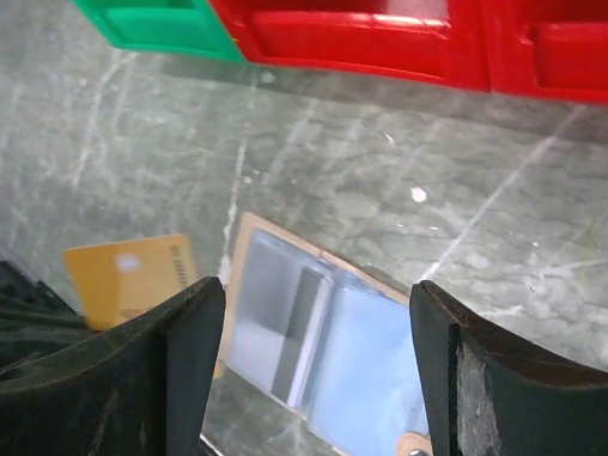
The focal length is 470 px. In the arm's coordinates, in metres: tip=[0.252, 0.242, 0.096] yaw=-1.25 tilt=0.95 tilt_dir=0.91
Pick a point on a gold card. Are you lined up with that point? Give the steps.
Gold card: at (122, 279)
Going straight down, the gripper lands at: (439, 248)
Offset right in the image ≈ -0.109 m
Offset up in the image ≈ -0.013 m
Image right, in the arm's axes = (cos(yaw), sin(yaw)) = (cos(-1.25), sin(-1.25)) = (0.315, -0.949)
Image up, in the arm's axes = (-sin(yaw), cos(yaw)) = (0.949, 0.315)
Move = offset right × image right + offset up × image up = -0.109 × (0.315, -0.949) + (-0.013) × (0.949, 0.315) = (-0.047, 0.099) m
Goal = tip + move = (0.252, 0.242) + (-0.047, 0.099) = (0.205, 0.341) m
Distance to move = √((-0.047)² + 0.099²) = 0.110 m
Lined up (within 0.02 m)? 0.110 ≥ 0.02, so no
